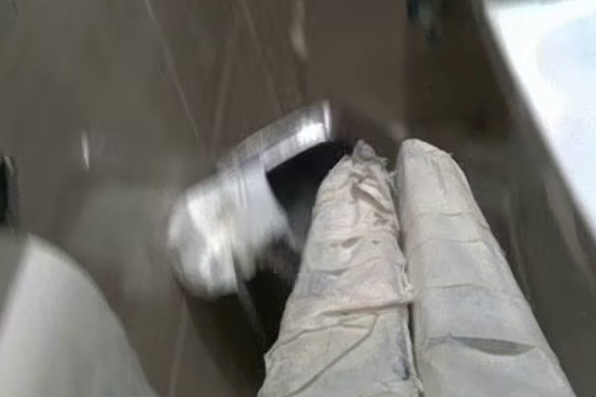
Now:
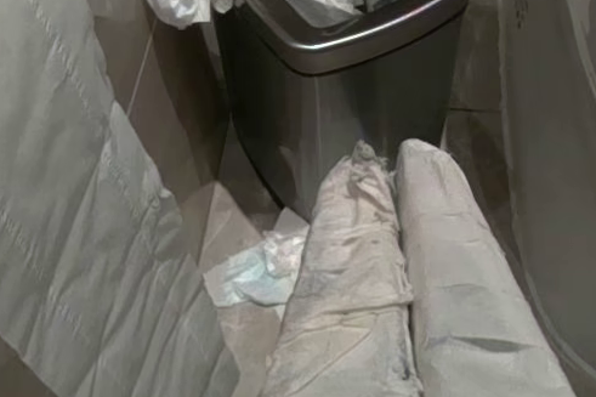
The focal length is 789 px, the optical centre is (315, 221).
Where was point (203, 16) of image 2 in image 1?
[231, 285]
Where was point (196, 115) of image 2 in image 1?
[237, 365]
